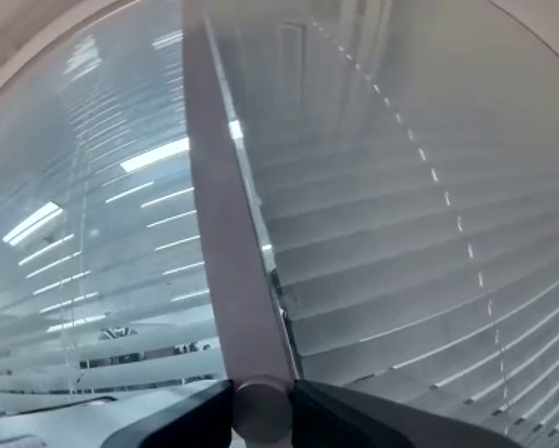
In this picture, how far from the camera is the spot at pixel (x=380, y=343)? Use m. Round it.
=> around 0.14 m
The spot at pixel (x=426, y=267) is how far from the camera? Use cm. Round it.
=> around 16 cm
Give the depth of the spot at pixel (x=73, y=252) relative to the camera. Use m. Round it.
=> around 0.20 m
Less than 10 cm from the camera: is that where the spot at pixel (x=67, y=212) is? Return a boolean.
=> false
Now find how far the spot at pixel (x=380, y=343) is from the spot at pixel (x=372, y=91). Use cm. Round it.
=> around 27 cm
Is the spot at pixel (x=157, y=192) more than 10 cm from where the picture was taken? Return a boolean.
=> true
